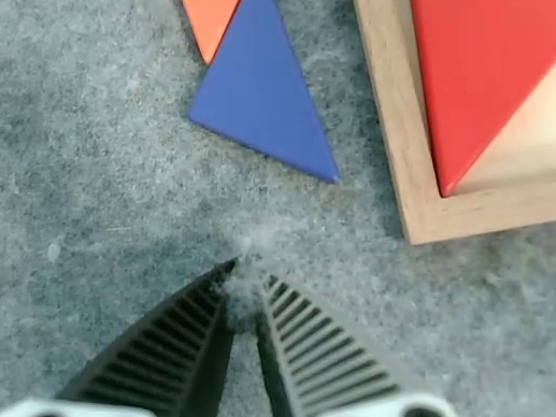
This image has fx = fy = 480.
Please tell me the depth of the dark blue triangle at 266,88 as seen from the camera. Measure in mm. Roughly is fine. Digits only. 133
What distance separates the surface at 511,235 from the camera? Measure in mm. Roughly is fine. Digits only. 131
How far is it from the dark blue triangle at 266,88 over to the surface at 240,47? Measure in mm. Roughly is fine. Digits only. 14
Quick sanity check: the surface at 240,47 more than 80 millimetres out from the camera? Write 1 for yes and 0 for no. 1
